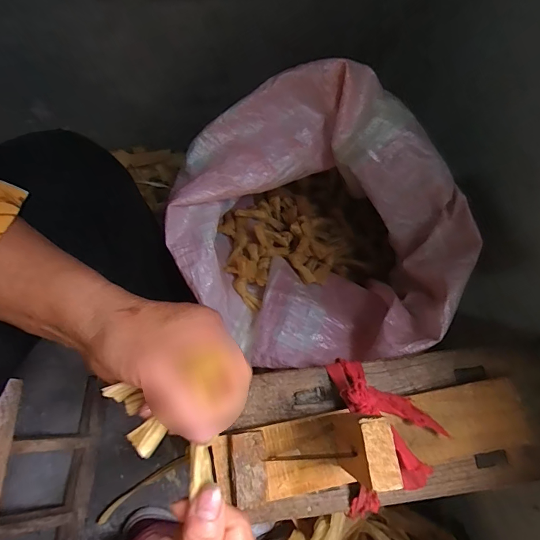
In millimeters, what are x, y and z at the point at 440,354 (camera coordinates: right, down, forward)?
(167, 83, 389)

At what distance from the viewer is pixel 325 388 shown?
378mm

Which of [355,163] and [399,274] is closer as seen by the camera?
[355,163]

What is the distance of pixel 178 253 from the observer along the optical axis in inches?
17.96

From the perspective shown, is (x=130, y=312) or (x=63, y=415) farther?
(x=63, y=415)

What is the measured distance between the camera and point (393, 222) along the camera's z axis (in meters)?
0.462

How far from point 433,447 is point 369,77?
372 millimetres

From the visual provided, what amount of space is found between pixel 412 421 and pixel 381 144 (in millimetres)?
280

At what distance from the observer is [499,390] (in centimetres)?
35.7

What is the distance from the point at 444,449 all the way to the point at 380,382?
0.076 m

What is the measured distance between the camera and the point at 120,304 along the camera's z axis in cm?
25.2

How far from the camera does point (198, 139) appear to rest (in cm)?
47.8

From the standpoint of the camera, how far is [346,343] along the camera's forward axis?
48.6 cm

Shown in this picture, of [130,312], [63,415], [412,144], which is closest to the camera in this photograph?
[130,312]

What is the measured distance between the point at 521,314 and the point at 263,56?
0.500 meters

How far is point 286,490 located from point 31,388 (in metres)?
0.570

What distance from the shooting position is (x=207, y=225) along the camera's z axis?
1.498 feet

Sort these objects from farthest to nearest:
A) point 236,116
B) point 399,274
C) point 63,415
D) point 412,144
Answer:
1. point 63,415
2. point 399,274
3. point 236,116
4. point 412,144

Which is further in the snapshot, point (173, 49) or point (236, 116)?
point (173, 49)

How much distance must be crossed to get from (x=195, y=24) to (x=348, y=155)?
11.59 inches

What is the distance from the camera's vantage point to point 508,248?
0.453 meters

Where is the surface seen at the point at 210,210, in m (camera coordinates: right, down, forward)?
(-0.070, -0.070, 0.469)

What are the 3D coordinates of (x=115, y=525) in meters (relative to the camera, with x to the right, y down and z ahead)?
(-0.251, 0.417, 0.647)
